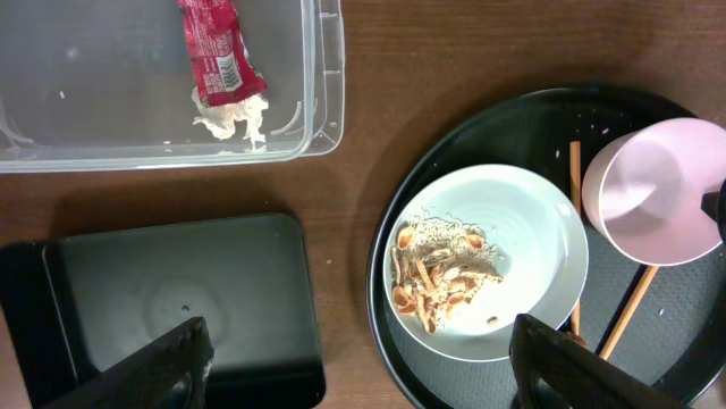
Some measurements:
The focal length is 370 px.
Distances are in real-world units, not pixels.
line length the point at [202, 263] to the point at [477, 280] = 25.9 cm.
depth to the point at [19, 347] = 32.2 cm.
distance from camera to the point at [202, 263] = 35.0 cm.
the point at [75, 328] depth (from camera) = 35.8 cm.
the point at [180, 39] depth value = 31.7 cm.
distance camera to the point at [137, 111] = 32.6 cm.
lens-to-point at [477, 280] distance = 34.1 cm.
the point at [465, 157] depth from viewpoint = 33.4 cm.
